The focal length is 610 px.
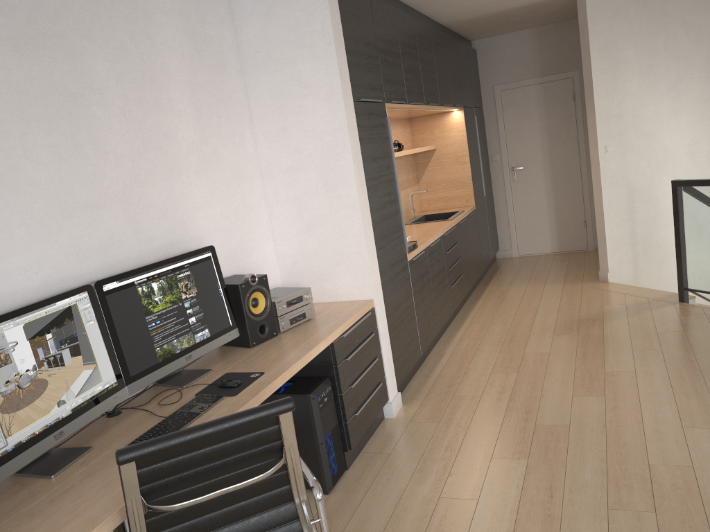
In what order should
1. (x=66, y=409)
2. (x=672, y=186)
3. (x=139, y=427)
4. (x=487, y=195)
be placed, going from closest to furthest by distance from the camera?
(x=66, y=409) → (x=139, y=427) → (x=672, y=186) → (x=487, y=195)

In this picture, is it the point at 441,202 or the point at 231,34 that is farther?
the point at 441,202

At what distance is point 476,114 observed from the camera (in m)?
7.13

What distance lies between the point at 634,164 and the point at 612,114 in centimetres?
55

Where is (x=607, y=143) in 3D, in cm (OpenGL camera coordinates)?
(237, 115, -578)

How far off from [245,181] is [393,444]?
1707mm

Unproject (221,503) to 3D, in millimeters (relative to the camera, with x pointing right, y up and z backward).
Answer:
(-375, -669, -1726)

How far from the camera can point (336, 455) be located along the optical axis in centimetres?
307

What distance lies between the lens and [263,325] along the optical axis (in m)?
3.10

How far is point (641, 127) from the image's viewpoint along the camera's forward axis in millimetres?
5924

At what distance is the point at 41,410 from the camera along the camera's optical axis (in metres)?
1.99

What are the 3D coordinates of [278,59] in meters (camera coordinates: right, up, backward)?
(-0.44, 1.18, -3.50)

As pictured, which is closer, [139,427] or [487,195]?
[139,427]

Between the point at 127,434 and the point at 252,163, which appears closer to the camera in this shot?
the point at 127,434

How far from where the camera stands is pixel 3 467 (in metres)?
1.82

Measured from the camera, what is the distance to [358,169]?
139 inches

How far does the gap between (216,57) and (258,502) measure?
246 centimetres

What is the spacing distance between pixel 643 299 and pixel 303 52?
3.63 meters

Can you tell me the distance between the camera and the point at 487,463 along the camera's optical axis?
306 cm

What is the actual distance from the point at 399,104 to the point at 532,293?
2.57 meters

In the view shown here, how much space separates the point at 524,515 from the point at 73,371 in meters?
1.89

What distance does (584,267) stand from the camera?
22.1 feet

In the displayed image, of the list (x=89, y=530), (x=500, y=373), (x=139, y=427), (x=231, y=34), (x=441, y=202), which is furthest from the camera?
(x=441, y=202)
